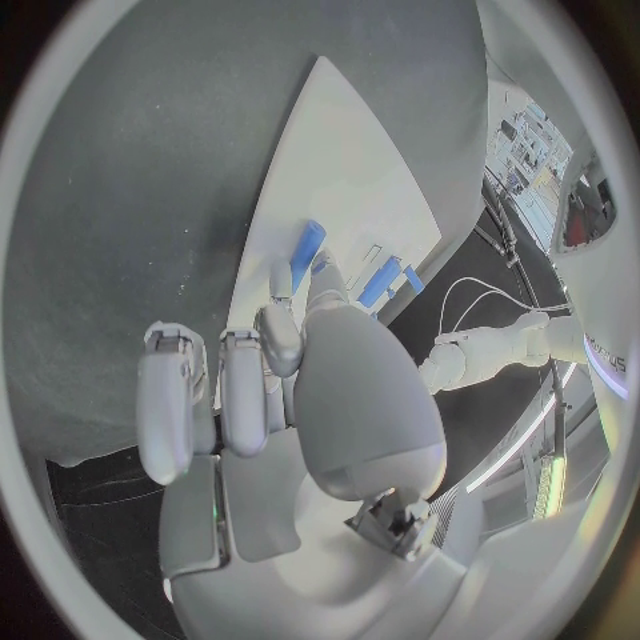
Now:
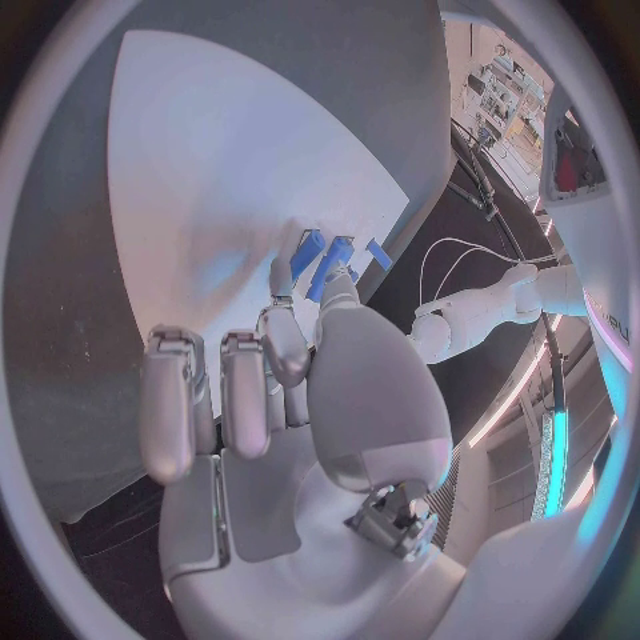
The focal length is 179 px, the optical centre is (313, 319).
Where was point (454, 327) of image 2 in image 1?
[468, 359]
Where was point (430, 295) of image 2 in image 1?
[449, 327]
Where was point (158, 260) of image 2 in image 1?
[284, 227]
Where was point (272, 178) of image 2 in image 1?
[367, 199]
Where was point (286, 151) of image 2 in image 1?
[379, 183]
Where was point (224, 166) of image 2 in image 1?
[347, 180]
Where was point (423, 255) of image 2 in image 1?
[446, 290]
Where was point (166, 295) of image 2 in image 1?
[275, 258]
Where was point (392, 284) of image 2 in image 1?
[413, 313]
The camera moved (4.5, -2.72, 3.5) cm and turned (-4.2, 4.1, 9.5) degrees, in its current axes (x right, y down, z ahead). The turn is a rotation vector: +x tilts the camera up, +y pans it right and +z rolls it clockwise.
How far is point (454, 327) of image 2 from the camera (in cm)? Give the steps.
In image 1: (468, 359)
Lens distortion: too large to triangulate
Depth by eye ~ 31.9 cm
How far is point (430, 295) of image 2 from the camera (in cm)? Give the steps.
In image 1: (449, 327)
Lens distortion: too large to triangulate
Depth by eye ~ 66.6 cm
